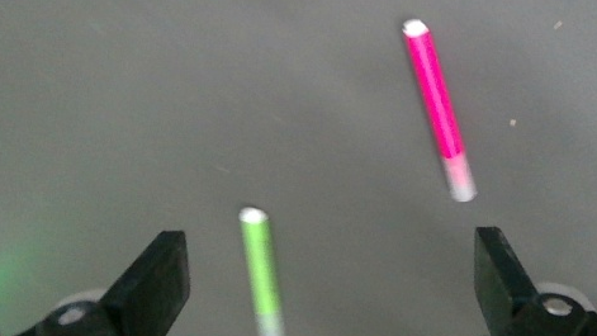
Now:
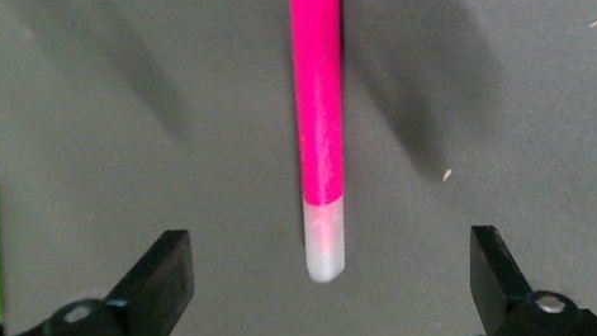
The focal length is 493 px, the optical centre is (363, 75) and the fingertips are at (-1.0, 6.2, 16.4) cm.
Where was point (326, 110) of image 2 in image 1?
[447, 111]
